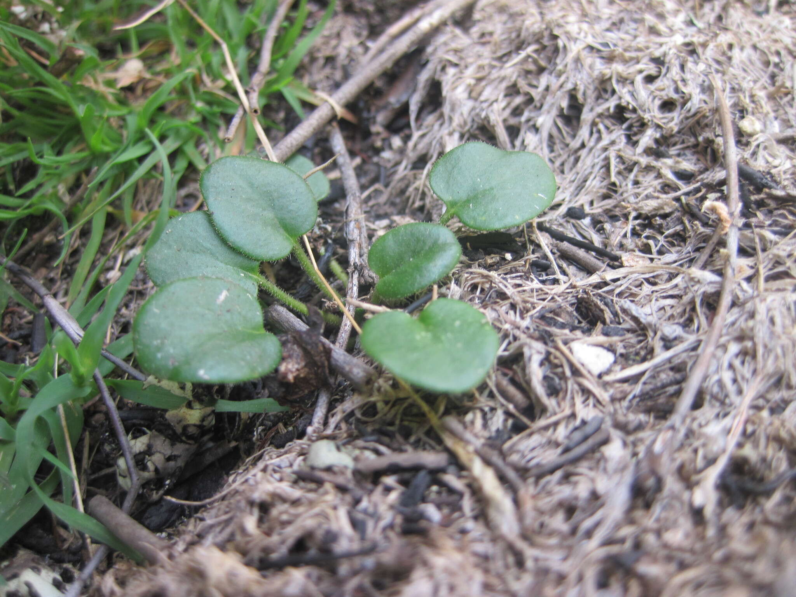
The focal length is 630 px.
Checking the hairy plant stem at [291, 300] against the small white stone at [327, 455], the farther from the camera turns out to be the hairy plant stem.
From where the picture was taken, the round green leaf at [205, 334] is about 9.4 cm away.
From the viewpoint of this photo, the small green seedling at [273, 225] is 11.4 cm away.
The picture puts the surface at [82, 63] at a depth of 13.6 cm.
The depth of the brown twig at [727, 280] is 9.6 cm.
